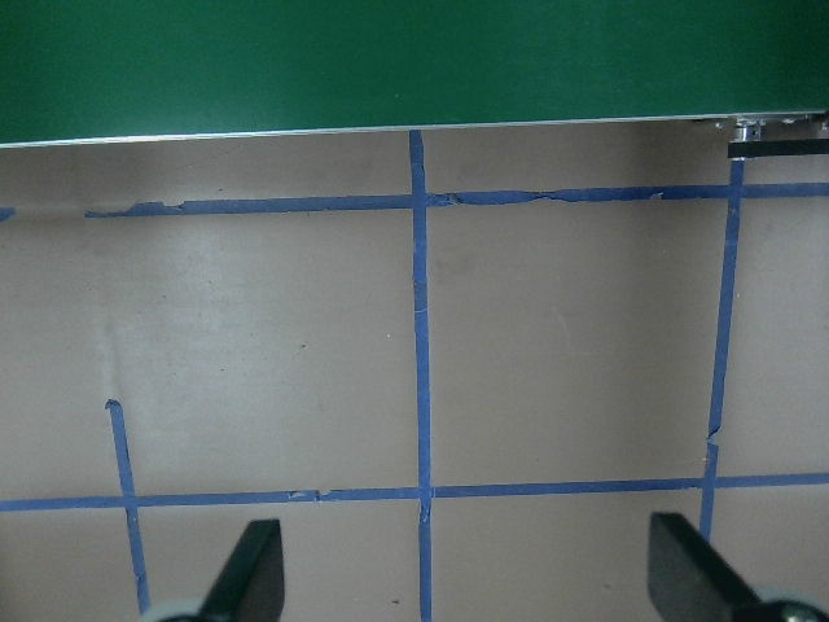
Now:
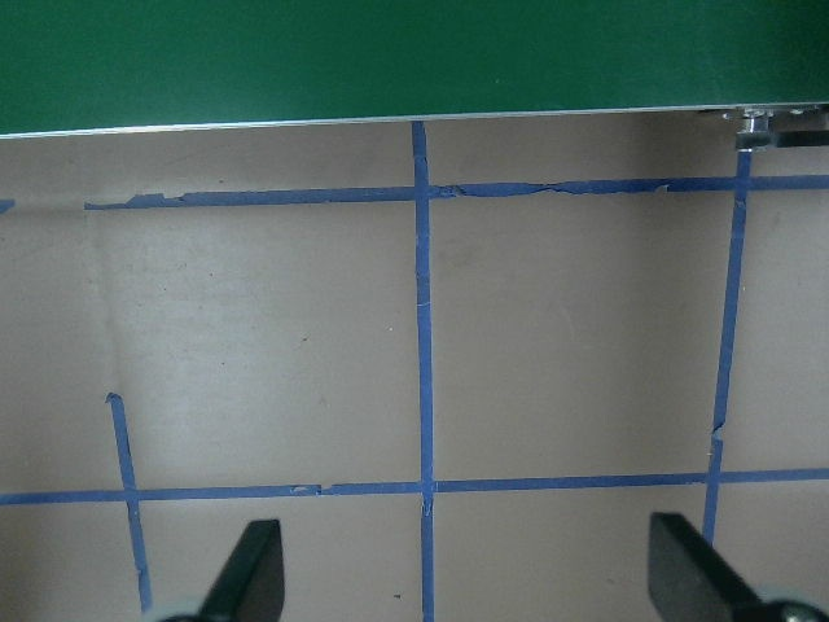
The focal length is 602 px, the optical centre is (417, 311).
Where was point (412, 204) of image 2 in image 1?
[410, 211]
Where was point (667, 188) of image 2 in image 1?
[661, 196]
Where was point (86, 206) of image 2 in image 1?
[86, 214]
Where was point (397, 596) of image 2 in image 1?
[395, 602]
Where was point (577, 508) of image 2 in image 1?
[573, 513]
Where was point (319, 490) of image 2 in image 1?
[317, 496]
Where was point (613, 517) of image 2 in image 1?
[609, 522]
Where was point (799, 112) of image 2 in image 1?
[791, 121]
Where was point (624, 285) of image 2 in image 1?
[620, 292]
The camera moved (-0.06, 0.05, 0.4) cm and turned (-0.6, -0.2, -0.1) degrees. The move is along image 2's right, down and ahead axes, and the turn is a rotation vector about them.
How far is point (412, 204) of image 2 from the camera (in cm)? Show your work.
Match in image 1: (410, 211)
Lens distortion: small
Without the rotation = (410, 211) rotated by (0.6, 0.2, 0.1) degrees = (412, 205)
Disparity in y = 205 - 204 = 1 px, too small to triangulate
Estimated depth ≈ 44.8 cm
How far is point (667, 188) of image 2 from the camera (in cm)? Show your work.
Match in image 1: (661, 196)
Lens distortion: small
Without the rotation = (661, 196) rotated by (0.6, 0.2, 0.1) degrees = (664, 190)
Disparity in x = 664 - 667 = -3 px, too small to triangulate
Estimated depth ≈ 44.8 cm
